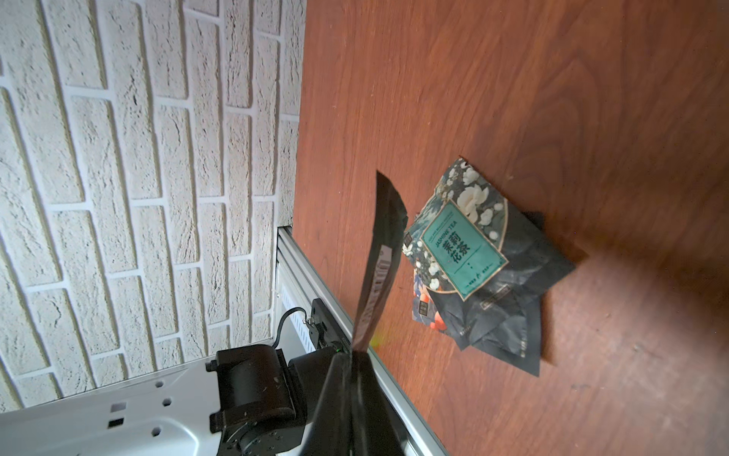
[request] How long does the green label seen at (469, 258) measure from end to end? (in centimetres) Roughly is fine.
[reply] roughly 5cm
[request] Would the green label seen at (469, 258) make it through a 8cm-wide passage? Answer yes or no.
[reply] yes
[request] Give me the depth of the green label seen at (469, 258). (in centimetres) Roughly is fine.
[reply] roughly 16cm
